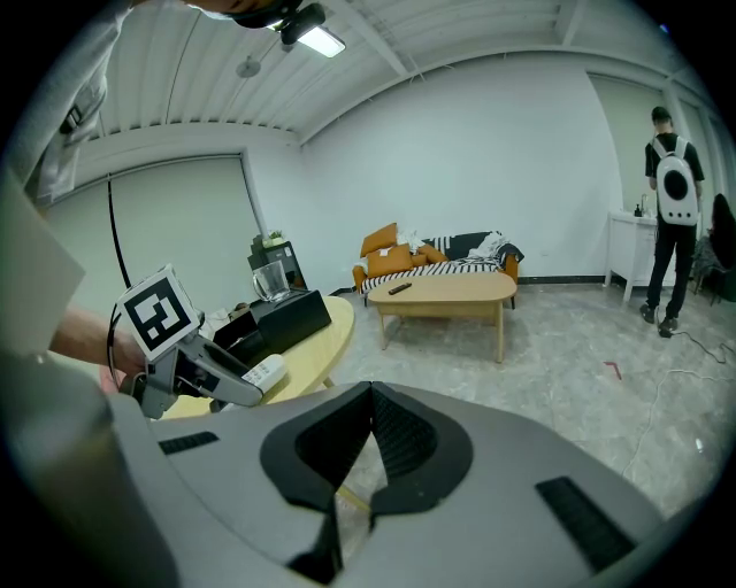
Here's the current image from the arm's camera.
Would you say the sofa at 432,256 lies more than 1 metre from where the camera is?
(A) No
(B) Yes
(B) Yes
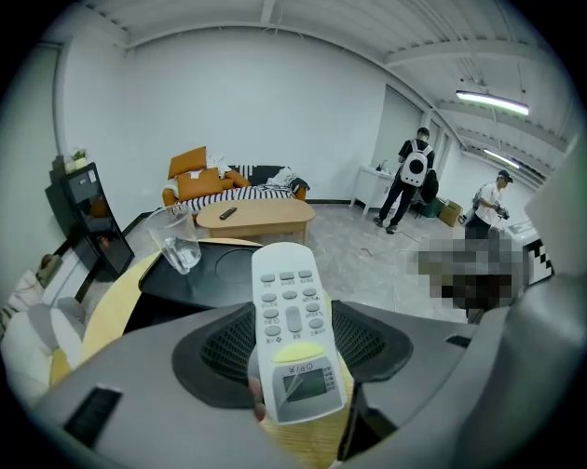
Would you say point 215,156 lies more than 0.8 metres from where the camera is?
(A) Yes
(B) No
(A) Yes
